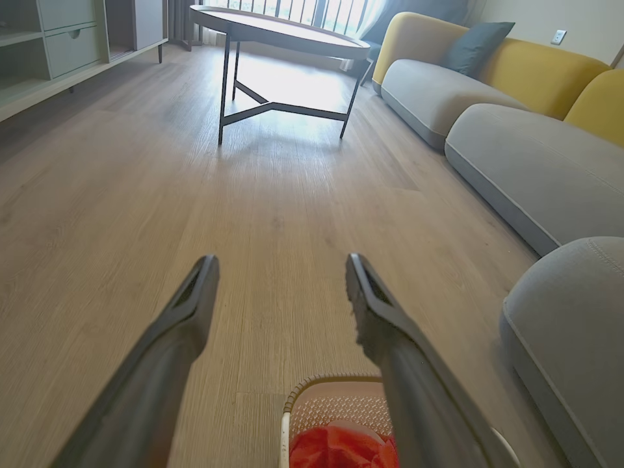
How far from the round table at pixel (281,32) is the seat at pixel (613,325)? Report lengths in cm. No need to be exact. 123 cm
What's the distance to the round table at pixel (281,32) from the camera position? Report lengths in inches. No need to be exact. 45 in
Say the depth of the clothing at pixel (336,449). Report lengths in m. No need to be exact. 0.45 m
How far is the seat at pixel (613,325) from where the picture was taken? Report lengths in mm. 512 mm
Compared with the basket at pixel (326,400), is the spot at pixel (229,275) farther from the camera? Yep
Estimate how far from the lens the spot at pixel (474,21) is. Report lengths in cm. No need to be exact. 299 cm
